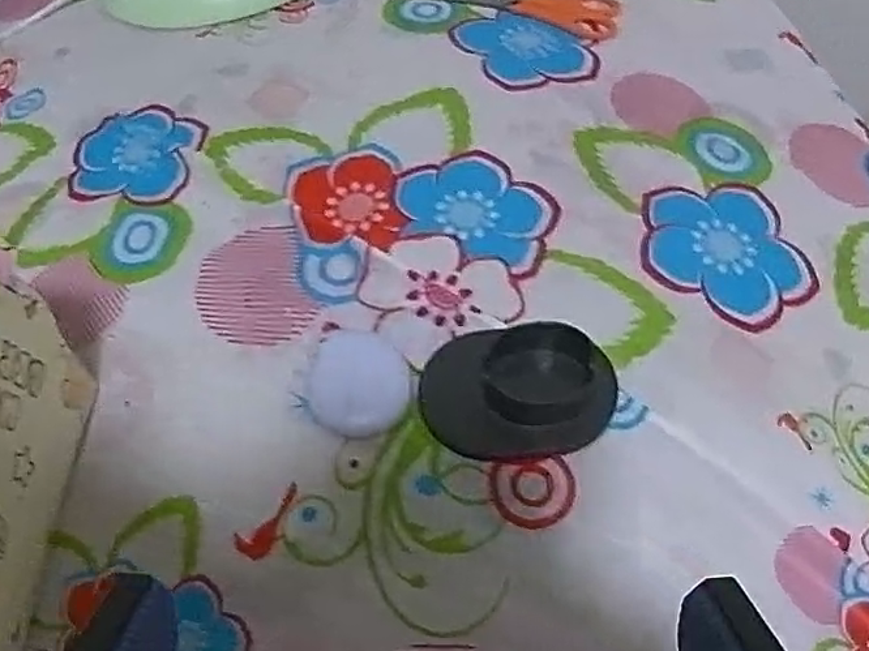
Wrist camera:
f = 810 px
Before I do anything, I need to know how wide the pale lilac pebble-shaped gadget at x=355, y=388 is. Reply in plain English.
I'd say 3.9 centimeters.
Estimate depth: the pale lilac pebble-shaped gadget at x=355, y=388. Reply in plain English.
Roughly 28.6 centimeters.
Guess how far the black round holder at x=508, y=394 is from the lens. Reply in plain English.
Depth: 27.6 centimeters.
